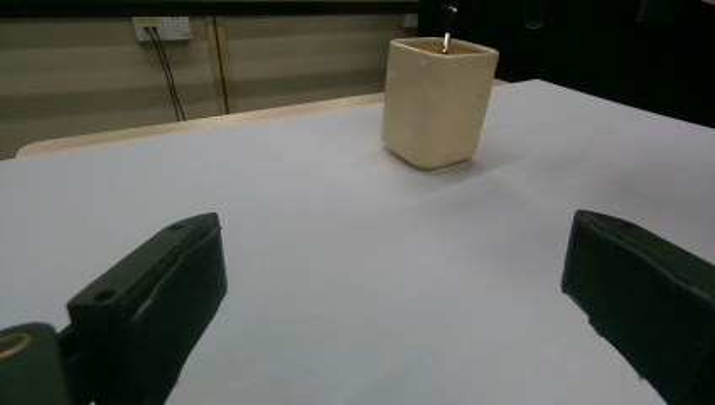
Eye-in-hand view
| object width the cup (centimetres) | 9.7 |
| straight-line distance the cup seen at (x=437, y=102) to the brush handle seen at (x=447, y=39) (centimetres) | 9.6 |
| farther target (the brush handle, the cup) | brush handle |
